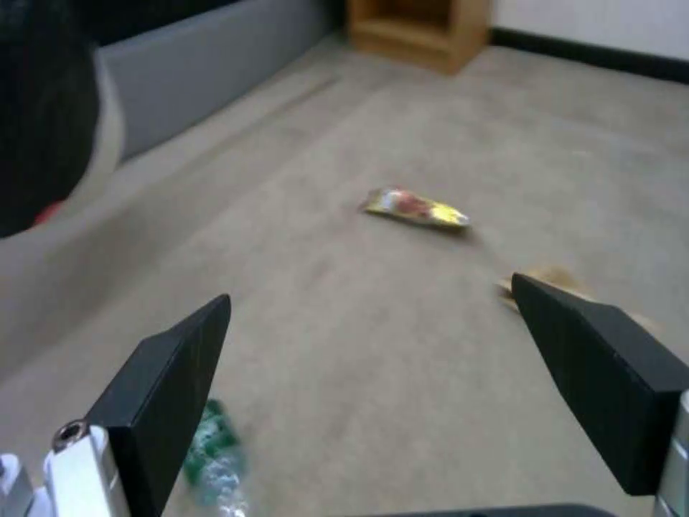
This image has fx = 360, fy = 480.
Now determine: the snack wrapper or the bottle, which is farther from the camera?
snack wrapper
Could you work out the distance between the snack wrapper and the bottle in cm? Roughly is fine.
45
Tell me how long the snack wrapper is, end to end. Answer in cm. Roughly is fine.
19
